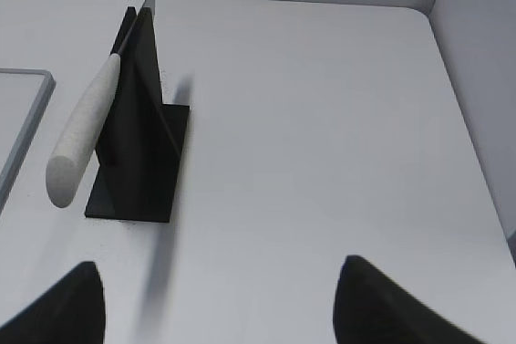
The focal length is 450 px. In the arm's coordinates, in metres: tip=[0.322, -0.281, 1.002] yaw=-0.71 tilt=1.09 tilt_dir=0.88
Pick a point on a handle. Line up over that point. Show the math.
Handle: at (83, 128)
Spot straight below the gripper: below the picture
Offset right in the picture ≈ -0.088 m
Offset up in the picture ≈ 0.158 m
Picture right, in the arm's axes = (cos(yaw), sin(yaw)) = (cos(-0.71), sin(-0.71)) = (0.758, -0.652)
Picture up, in the arm's axes = (-sin(yaw), cos(yaw)) = (0.652, 0.758)
Move = offset right × picture right + offset up × picture up = -0.088 × (0.758, -0.652) + 0.158 × (0.652, 0.758) = (0.036, 0.177) m
Goal = tip + move = (0.322, -0.281) + (0.036, 0.177) = (0.358, -0.104) m
Distance to move = √(0.036² + 0.177²) = 0.181 m
Lined up before moving (within 0.02 m)? 0.181 ≥ 0.02, so no
